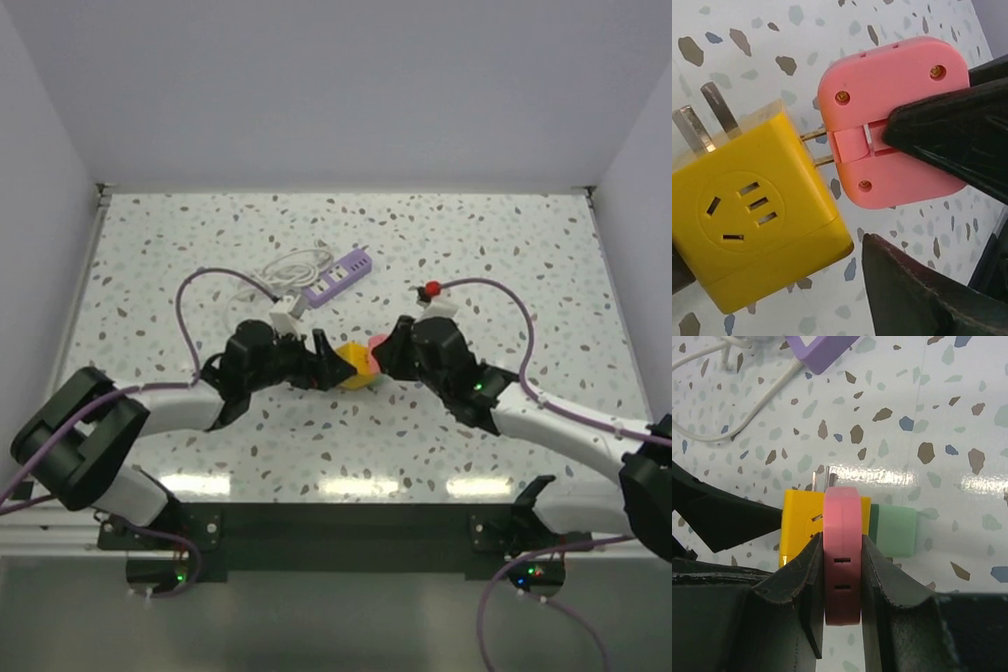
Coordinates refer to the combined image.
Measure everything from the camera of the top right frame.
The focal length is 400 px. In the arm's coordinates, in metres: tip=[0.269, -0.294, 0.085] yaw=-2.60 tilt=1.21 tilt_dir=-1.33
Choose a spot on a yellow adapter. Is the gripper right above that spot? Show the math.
Yellow adapter: at (745, 224)
Going straight down, the gripper lands at: (764, 241)
Gap right in the image ≈ -0.013 m
Gap up in the image ≈ 0.004 m
Image right, in the arm's axes = (cos(yaw), sin(yaw)) = (cos(-2.60), sin(-2.60)) = (-0.857, -0.516)
Image up, in the arm's axes = (-sin(yaw), cos(yaw)) = (0.516, -0.857)
Move = gap right · image right + gap up · image up = -0.013 · (-0.857, -0.516) + 0.004 · (0.516, -0.857) = (0.013, 0.003) m
Target = tip + move = (0.269, -0.294) + (0.013, 0.003) = (0.282, -0.291) m
Distance to move = √(0.013² + 0.003²) = 0.013 m
Lined up (within 0.02 m)? 0.013 < 0.02, so yes
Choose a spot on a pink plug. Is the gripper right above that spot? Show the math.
Pink plug: at (887, 87)
Going straight down, the gripper lands at: (764, 241)
Gap right in the image ≈ 0.026 m
Gap up in the image ≈ 0.055 m
Image right, in the arm's axes = (cos(yaw), sin(yaw)) = (cos(-2.60), sin(-2.60)) = (-0.857, -0.516)
Image up, in the arm's axes = (-sin(yaw), cos(yaw)) = (0.516, -0.857)
Move = gap right · image right + gap up · image up = 0.026 · (-0.857, -0.516) + 0.055 · (0.516, -0.857) = (0.006, -0.061) m
Target = tip + move = (0.269, -0.294) + (0.006, -0.061) = (0.275, -0.355) m
Distance to move = √(0.006² + (-0.061)²) = 0.061 m
Lined up (within 0.02 m)? 0.061 ≥ 0.02, so no
